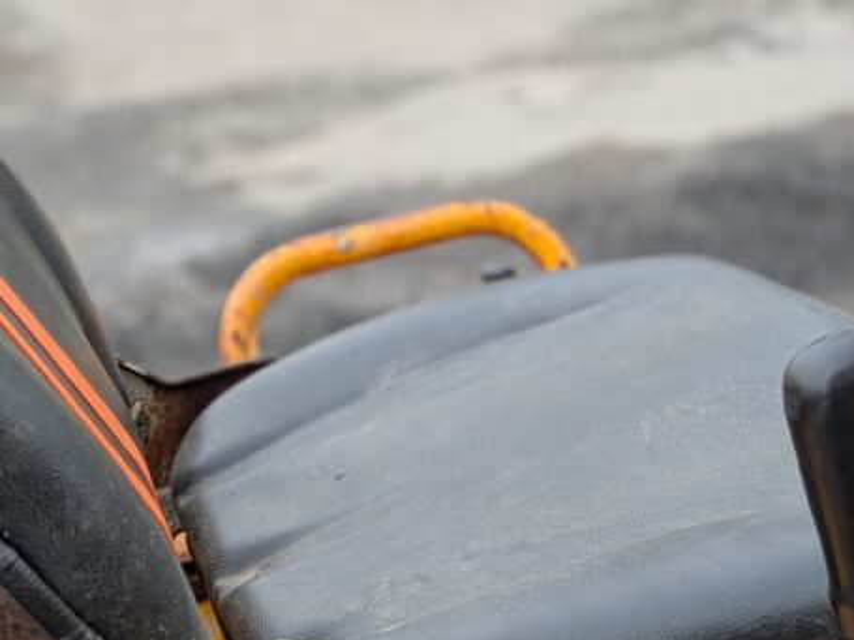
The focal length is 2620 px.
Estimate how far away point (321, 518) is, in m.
1.313
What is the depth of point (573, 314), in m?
1.476
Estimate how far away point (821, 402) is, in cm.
101.0
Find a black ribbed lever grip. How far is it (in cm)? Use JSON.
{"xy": [853, 496], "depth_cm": 102.5}
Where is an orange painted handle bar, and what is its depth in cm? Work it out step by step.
Pixel: (376, 246)
Endpoints: (226, 299), (541, 220)
Apparent span = √((541 - 226)² + (299 - 220)²) = 325 px
Actual span ≈ 20.9 cm
Distance from the camera = focal length × actual span / apparent span = 2620 × 20.9 / 325 = 168.5 cm
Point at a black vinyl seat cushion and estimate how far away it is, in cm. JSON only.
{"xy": [580, 507], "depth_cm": 125.6}
